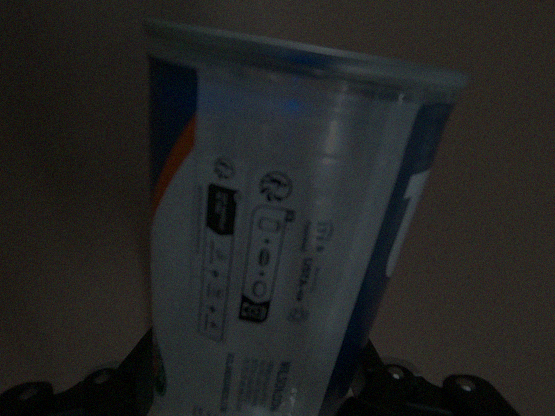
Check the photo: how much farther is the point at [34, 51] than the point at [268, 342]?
~98 millimeters
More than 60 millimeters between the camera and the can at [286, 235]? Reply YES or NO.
YES
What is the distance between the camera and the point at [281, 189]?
~82 millimeters
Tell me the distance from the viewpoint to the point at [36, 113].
~198 millimeters
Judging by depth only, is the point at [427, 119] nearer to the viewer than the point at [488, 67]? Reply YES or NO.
YES
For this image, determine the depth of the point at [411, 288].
~261 millimeters
